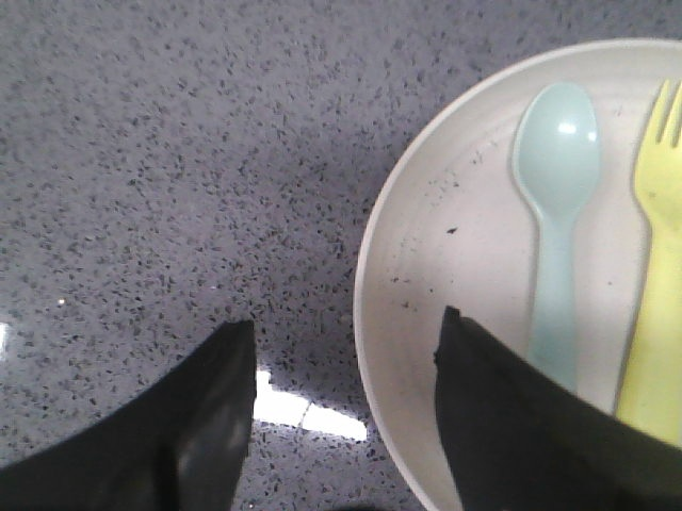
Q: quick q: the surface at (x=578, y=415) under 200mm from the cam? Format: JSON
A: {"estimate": true}
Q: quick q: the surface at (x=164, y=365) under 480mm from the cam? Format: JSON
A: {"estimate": true}
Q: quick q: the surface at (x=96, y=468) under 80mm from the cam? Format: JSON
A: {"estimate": true}
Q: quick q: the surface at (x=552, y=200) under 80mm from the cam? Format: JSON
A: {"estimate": false}
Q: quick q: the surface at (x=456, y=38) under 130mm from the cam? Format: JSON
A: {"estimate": false}
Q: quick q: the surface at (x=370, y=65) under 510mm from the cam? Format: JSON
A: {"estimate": true}
